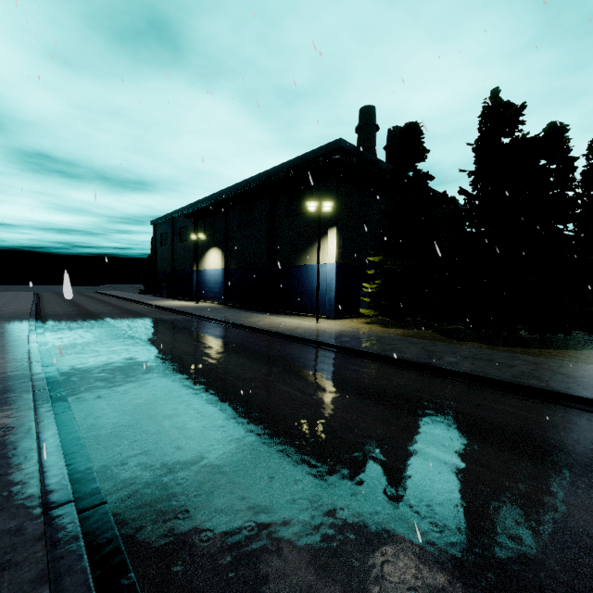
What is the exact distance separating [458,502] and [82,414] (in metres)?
8.42

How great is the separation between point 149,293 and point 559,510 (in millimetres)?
74333

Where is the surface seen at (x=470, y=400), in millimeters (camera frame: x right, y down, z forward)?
(5196, 3117, 8867)

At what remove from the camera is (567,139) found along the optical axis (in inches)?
687

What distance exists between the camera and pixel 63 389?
8.95 m

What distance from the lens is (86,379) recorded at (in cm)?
1010

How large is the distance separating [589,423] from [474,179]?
16.3 meters

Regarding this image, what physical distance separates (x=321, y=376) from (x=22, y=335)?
54.4ft

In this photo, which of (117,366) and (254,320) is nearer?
(117,366)

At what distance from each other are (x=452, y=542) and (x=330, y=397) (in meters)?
5.04

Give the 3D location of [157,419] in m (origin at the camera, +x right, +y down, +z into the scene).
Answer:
(-3.43, 3.02, 7.30)

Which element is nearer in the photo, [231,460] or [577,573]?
[577,573]

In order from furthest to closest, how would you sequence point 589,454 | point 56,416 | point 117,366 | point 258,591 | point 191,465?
point 117,366 > point 56,416 > point 589,454 > point 191,465 > point 258,591

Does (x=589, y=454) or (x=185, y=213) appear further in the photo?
(x=185, y=213)

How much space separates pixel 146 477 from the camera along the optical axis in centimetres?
513

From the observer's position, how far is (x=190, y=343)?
16.3 m

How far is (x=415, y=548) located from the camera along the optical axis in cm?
386

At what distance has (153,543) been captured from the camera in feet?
12.6

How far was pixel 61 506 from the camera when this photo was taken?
13.4 feet

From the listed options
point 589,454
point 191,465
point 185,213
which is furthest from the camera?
point 185,213

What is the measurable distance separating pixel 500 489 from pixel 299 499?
134 inches

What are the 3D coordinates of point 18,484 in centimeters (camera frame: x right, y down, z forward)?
(-424, 286, 453)

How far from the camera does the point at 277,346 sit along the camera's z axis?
15797mm
